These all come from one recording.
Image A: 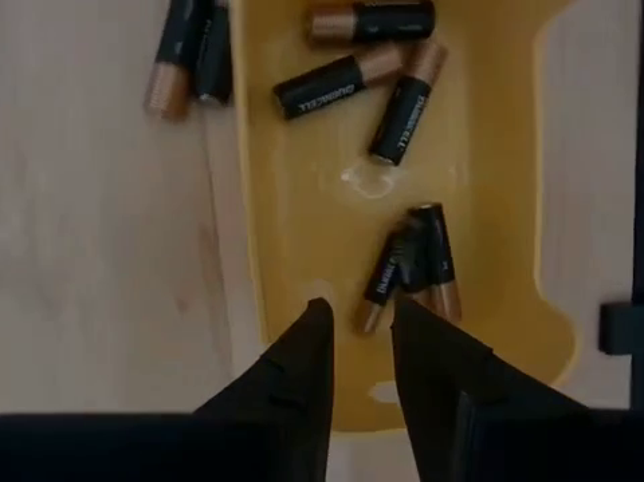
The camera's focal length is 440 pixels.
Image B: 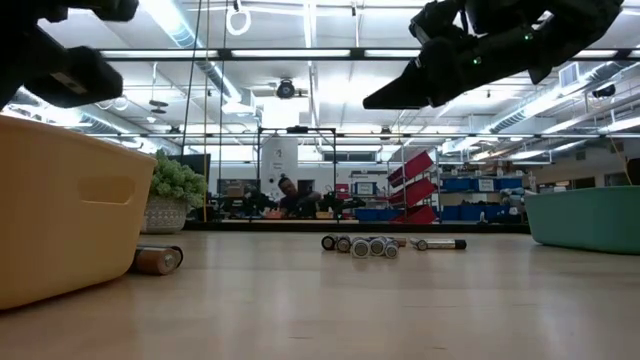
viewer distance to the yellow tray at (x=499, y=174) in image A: 17.3 cm
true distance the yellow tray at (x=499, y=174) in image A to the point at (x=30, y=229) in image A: 18.0 cm
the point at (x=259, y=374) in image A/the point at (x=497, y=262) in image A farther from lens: The point at (x=497, y=262) in image A
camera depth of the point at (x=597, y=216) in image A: 20.6 cm
